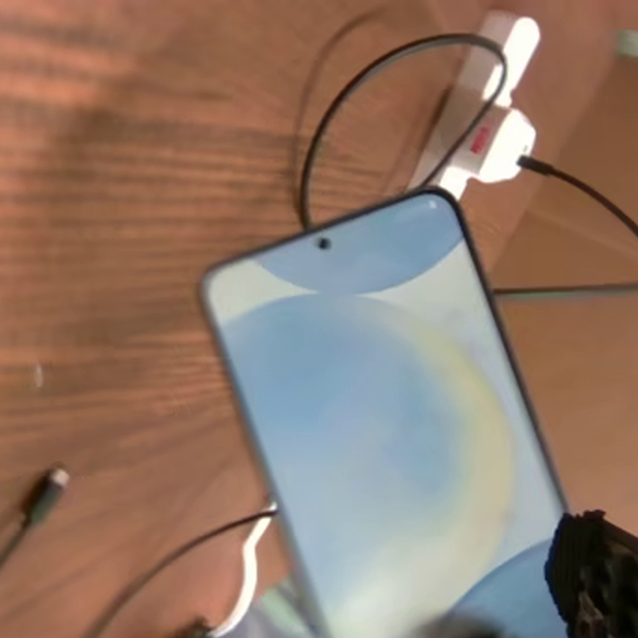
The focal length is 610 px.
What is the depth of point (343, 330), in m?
0.16
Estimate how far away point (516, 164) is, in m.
0.43
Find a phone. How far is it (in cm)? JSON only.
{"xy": [387, 412], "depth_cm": 16.2}
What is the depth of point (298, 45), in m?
0.27
